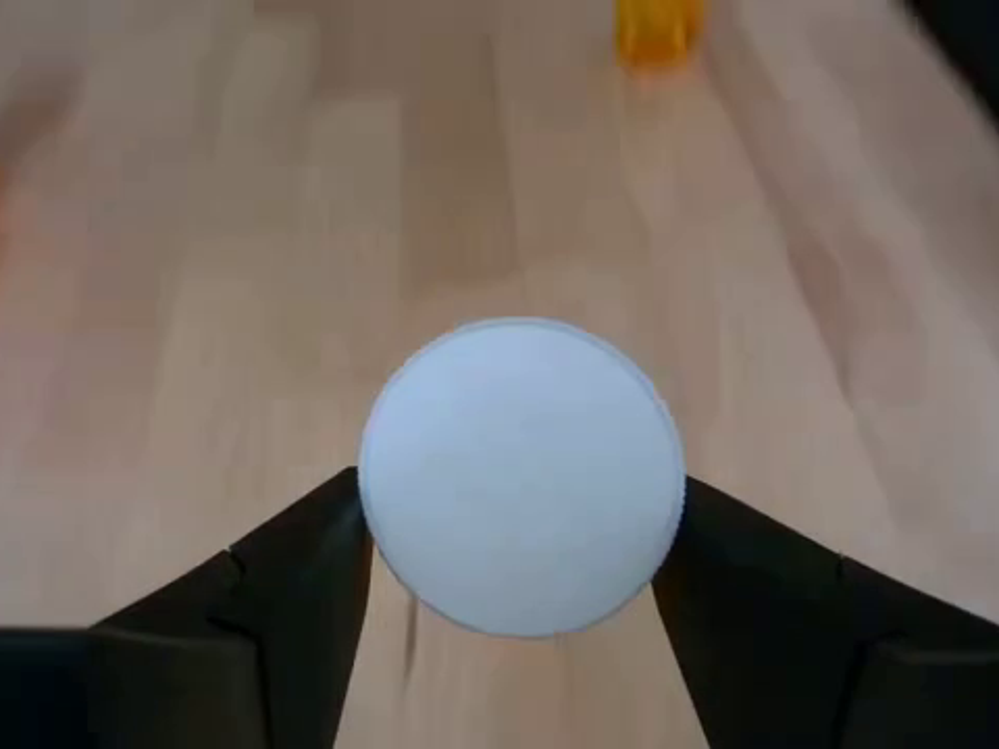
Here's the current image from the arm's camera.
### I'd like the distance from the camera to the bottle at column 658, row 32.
0.300 m.

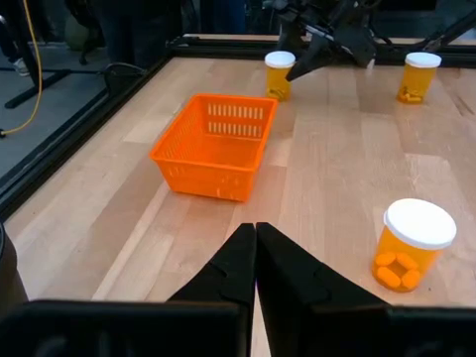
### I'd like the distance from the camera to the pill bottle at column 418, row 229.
0.230 m.

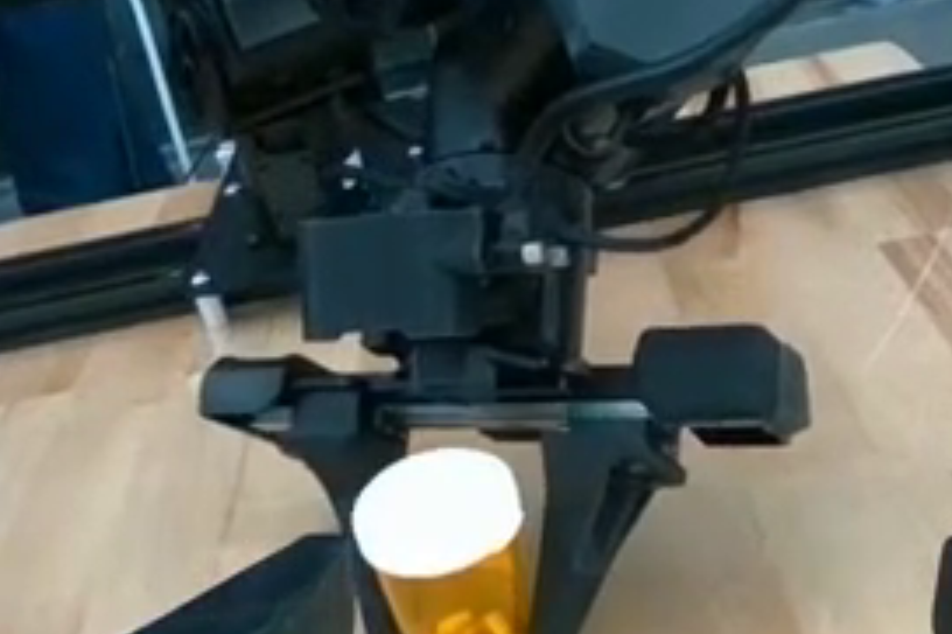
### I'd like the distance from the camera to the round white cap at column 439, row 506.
0.307 m.

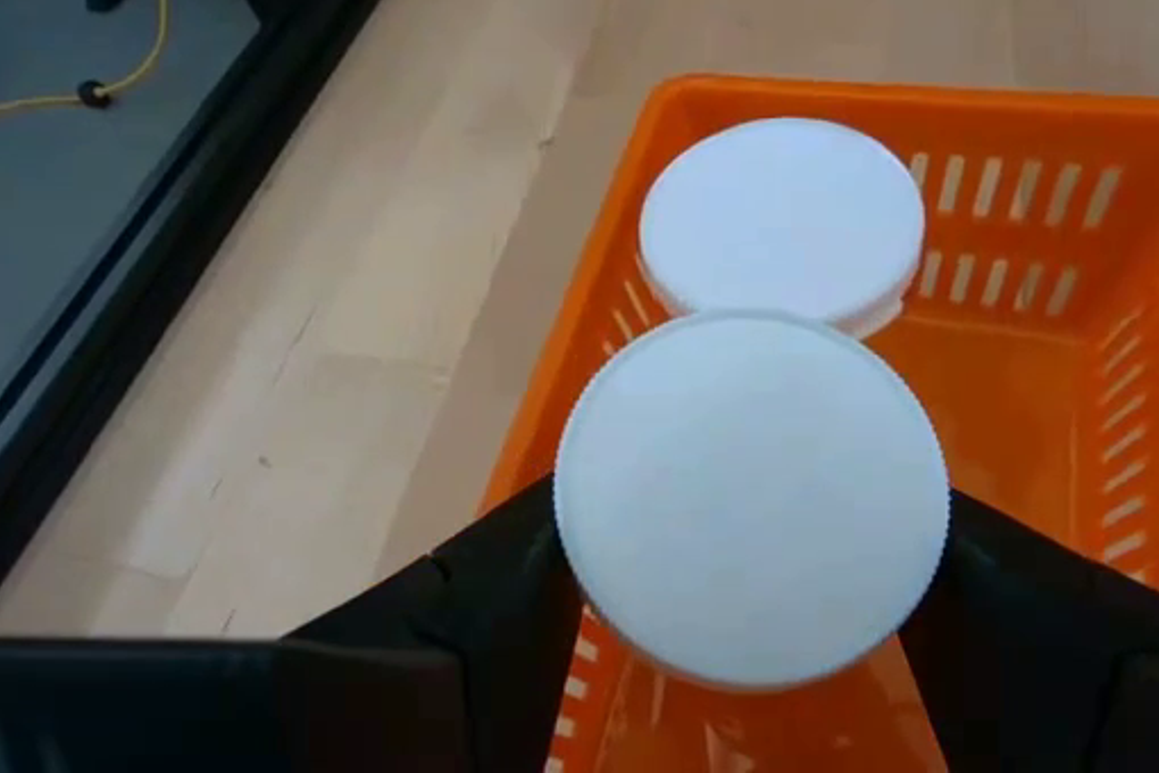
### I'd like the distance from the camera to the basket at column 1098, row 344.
0.164 m.

